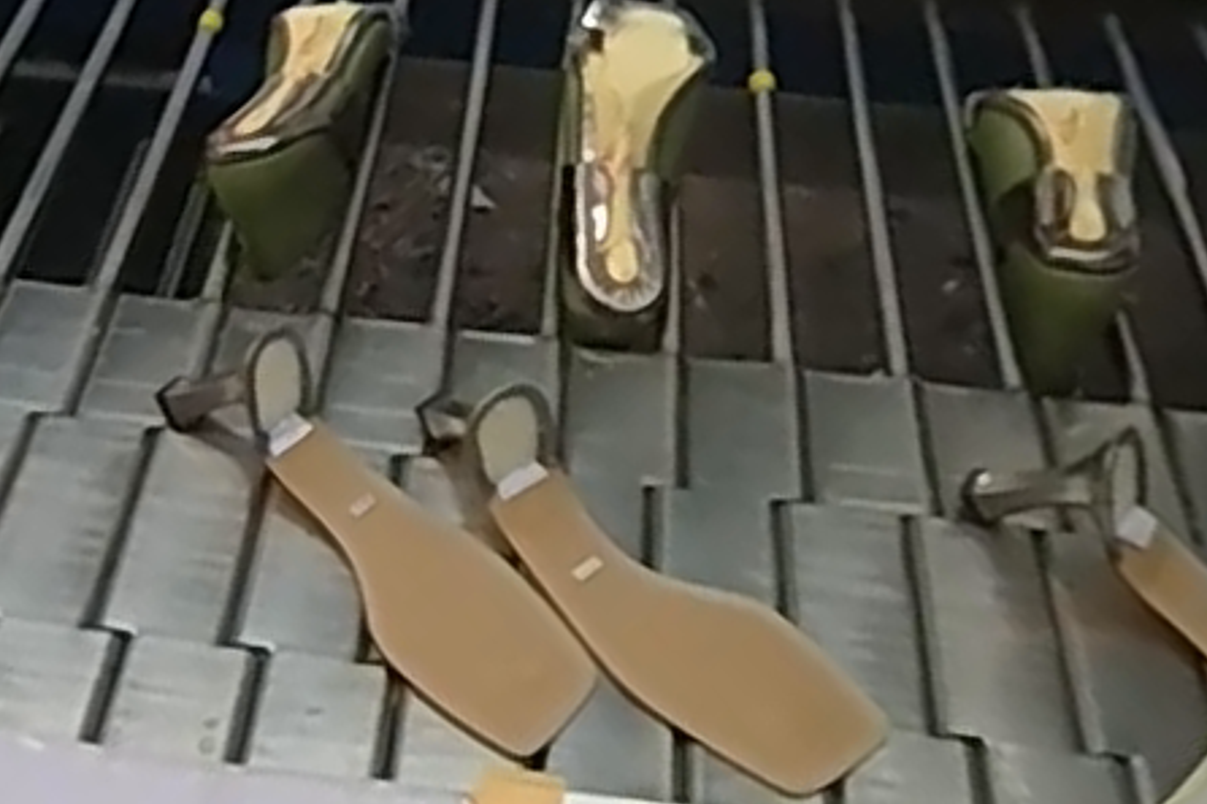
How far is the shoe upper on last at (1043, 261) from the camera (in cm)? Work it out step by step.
Opposite edges: (1047, 90), (1059, 396)
Physical size ≈ 17.4 cm
Apparent size = √((1059 - 1047)² + (396 - 90)²) = 306 px
Focal length ≈ 1530 px
Distance = focal length × physical size / apparent size = 1530 × 17.4 / 306 = 87.0 cm
